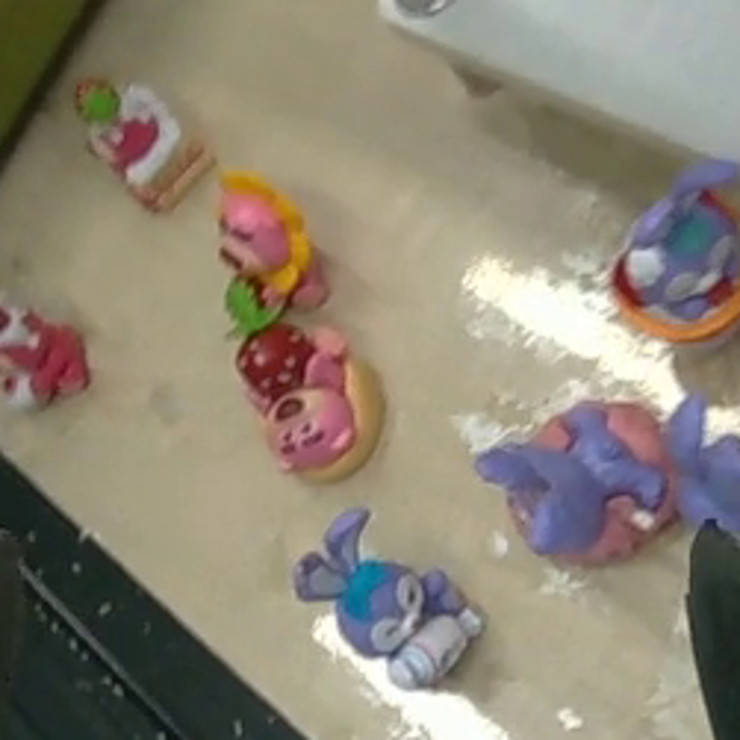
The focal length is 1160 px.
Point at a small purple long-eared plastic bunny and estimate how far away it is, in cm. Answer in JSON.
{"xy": [405, 617], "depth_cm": 41.6}
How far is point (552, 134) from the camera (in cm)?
48.9
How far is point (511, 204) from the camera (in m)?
0.489
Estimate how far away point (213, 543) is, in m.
0.512
